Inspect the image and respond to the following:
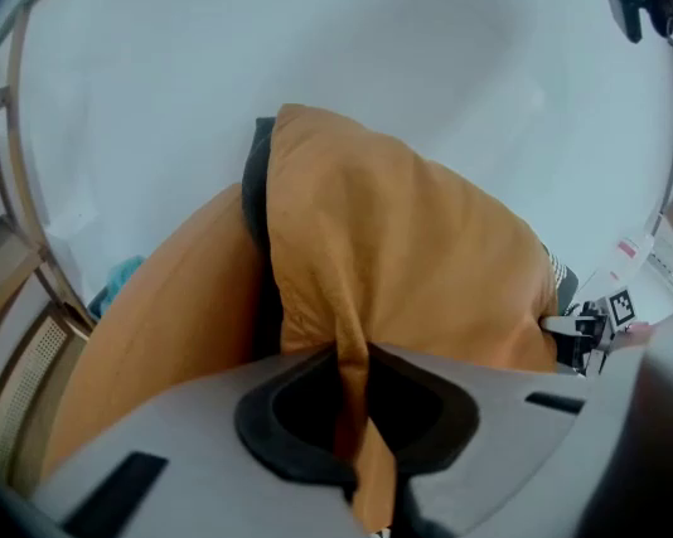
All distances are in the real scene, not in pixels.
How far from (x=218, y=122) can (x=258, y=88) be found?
0.245ft

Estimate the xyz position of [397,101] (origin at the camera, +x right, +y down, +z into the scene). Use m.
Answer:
(0.088, -0.247, 0.211)

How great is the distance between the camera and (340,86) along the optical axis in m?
0.197

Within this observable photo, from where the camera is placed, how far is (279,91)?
19.3 cm

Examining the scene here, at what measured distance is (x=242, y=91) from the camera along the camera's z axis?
18.7cm

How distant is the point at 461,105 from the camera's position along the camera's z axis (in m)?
0.210

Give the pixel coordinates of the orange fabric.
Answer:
[354,366]

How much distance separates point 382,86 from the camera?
0.650ft

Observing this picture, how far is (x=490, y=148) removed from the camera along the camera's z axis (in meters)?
0.249

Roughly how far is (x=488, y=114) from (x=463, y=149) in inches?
3.70

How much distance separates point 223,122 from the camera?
20.4 centimetres

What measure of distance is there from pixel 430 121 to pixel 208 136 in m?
0.338

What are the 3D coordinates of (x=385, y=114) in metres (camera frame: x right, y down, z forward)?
(0.069, -0.226, 0.220)

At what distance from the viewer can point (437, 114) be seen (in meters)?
0.220
